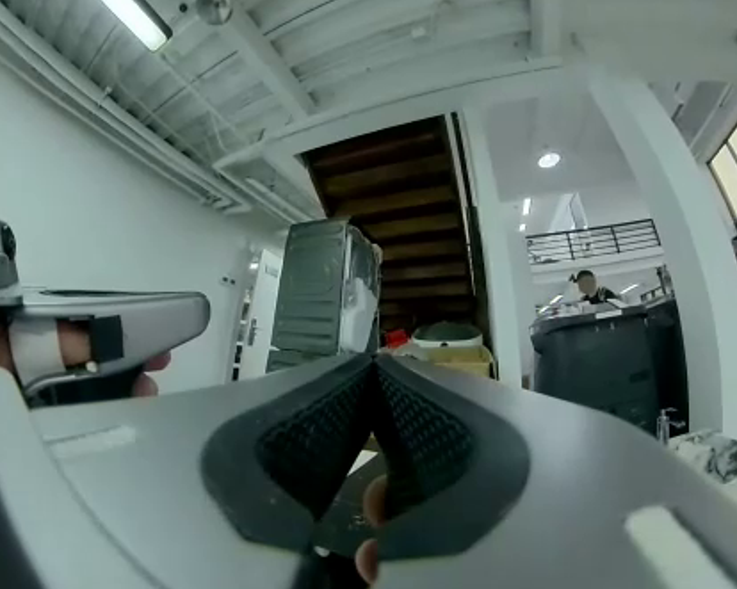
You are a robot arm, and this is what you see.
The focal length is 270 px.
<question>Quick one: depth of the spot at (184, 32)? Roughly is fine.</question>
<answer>Depth: 1.0 m.</answer>
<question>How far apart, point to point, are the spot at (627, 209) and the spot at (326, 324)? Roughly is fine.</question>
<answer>Just about 8.1 m.</answer>
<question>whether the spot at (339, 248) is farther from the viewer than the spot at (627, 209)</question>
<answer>no</answer>
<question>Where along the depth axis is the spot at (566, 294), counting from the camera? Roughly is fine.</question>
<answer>That's 5.8 m.</answer>
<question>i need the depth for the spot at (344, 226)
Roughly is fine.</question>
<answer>Somewhere near 1.6 m.</answer>
